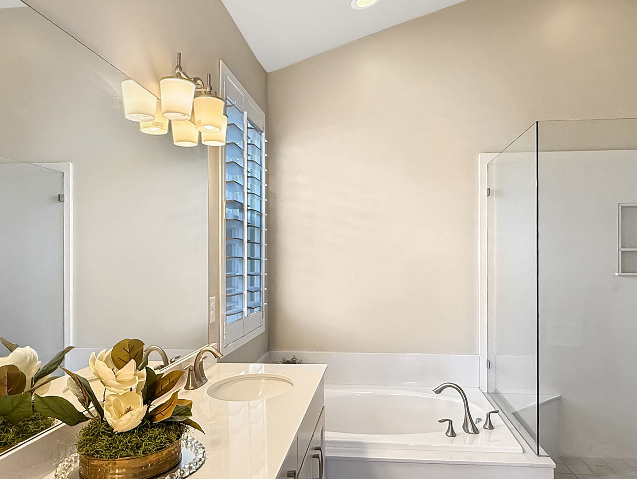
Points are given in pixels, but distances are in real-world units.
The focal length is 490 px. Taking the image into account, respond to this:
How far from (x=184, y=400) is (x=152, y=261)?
664mm

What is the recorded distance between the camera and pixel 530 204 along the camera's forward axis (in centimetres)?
229

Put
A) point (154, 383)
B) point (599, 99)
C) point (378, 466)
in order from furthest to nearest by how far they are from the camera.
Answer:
point (599, 99) → point (378, 466) → point (154, 383)

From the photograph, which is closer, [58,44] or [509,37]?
[58,44]

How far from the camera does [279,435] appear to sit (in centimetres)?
123

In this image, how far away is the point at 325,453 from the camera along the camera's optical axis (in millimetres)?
2116

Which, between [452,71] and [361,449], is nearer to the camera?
[361,449]

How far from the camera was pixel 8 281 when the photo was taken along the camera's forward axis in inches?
39.0

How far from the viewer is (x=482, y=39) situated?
3011 mm

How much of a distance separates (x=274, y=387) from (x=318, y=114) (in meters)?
1.87

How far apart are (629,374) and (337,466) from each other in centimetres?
136

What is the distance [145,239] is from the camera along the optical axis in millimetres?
1572

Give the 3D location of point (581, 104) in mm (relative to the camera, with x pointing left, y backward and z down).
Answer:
(-1572, -2912, -802)

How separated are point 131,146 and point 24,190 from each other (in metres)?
0.51

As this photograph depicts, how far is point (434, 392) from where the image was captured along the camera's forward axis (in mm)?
2756

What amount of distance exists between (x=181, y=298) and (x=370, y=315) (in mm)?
1498

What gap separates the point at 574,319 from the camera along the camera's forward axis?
2.16m

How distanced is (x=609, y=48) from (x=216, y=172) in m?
2.44

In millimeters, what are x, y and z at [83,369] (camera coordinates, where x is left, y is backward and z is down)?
(561, -1202, 314)

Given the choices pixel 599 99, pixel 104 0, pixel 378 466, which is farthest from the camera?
pixel 599 99

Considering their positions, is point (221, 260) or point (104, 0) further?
point (221, 260)

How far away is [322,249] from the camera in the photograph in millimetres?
3098

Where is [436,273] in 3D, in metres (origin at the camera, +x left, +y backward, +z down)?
(-0.72, -2.98, 0.21)
